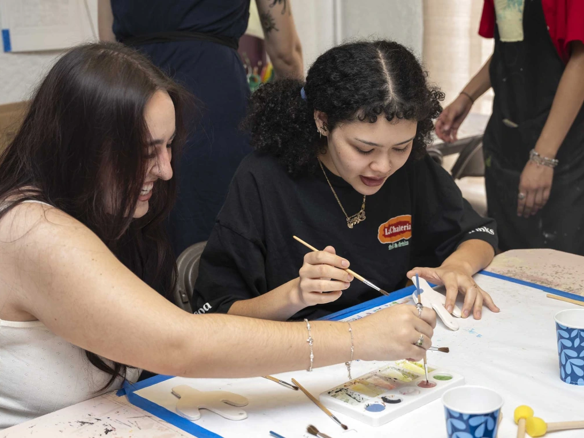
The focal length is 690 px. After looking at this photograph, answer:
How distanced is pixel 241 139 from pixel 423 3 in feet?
5.57

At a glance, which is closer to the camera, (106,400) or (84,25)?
(106,400)

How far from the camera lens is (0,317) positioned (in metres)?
1.10

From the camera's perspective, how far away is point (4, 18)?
3.01 meters

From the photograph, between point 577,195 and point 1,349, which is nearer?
point 1,349

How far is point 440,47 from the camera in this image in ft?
11.6

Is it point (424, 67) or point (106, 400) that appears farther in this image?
point (424, 67)

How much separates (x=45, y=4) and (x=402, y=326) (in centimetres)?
265

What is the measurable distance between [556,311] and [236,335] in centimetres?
75

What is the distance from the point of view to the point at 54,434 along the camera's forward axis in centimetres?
101

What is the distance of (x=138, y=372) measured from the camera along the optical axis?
4.20 ft

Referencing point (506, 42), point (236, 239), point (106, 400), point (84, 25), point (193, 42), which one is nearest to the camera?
point (106, 400)

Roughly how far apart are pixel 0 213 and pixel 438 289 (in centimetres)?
97

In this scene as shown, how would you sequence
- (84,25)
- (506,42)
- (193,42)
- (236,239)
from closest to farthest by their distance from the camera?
(236,239), (193,42), (506,42), (84,25)

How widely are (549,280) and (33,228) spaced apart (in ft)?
3.80

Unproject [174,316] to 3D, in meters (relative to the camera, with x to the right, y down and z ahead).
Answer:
(-0.17, 0.14, 1.01)

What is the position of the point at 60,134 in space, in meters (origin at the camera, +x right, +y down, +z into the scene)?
(-0.38, -0.14, 1.13)

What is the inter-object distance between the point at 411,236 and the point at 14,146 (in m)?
1.02

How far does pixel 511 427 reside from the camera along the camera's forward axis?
997 millimetres

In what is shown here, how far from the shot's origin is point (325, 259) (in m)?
1.29

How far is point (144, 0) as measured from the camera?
6.71ft

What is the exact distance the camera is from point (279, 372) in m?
1.09

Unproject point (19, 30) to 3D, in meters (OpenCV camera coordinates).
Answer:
(-1.23, -0.85, 3.07)
